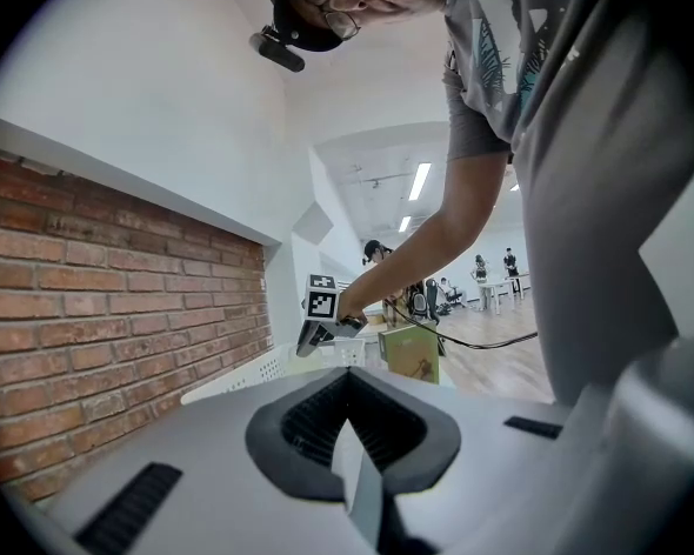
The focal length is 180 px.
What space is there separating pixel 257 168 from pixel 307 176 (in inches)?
11.45

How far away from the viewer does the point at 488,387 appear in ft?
4.44

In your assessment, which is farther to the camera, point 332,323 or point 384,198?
point 384,198

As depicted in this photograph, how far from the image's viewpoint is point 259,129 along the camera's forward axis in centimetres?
76.8

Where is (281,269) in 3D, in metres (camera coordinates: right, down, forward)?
(-0.355, -0.043, 0.938)

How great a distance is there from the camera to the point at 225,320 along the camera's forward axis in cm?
62.8

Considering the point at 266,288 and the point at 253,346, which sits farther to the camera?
the point at 266,288

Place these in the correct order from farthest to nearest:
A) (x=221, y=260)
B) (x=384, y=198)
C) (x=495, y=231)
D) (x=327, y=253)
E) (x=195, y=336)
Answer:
(x=495, y=231)
(x=384, y=198)
(x=327, y=253)
(x=221, y=260)
(x=195, y=336)

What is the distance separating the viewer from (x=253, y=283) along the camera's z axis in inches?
33.32

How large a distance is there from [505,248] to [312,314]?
595.9 centimetres

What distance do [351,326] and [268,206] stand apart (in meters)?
0.77

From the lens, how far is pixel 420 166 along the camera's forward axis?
2387 millimetres

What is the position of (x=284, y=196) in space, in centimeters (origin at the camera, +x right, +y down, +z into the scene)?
(-36.3, -46.9, 95.8)

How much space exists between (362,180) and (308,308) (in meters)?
3.20

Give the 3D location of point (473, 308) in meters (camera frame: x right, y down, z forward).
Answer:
(3.534, 0.844, 4.320)

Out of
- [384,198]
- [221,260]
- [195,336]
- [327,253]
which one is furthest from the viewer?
[384,198]

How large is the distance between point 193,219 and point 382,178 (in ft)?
10.17

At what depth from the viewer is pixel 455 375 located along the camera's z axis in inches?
69.40

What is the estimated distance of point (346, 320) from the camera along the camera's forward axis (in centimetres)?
38.9

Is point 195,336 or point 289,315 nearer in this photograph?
point 195,336

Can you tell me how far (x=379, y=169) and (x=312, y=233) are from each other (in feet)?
7.63

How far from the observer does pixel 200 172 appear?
1.419ft

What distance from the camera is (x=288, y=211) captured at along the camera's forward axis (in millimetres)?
947
